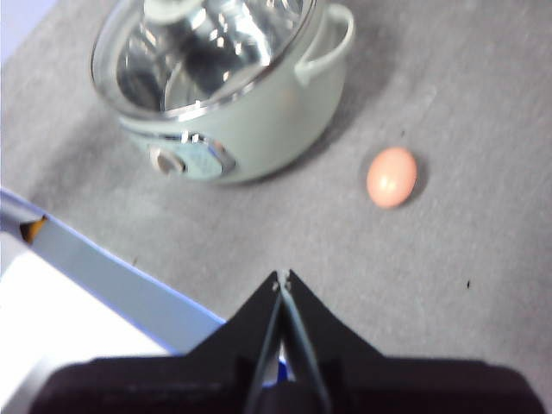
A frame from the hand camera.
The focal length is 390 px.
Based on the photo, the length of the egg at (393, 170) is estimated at 6 cm.
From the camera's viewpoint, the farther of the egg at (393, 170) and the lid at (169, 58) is the lid.
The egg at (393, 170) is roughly 4 cm across.
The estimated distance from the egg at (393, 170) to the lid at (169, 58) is 31 cm.
